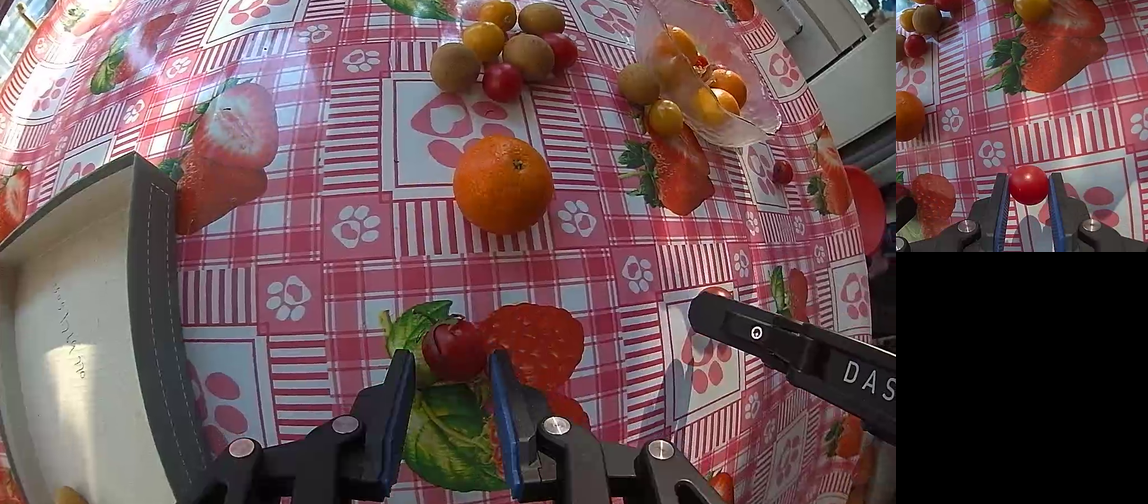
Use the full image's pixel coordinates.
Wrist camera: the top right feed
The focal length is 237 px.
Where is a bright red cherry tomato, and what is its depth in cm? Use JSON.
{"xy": [1028, 184], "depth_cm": 11.0}
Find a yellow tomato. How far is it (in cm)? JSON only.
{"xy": [1032, 3], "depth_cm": 13.8}
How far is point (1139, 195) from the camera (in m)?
0.12
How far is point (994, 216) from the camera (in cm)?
8.4
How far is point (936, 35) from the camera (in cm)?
18.4
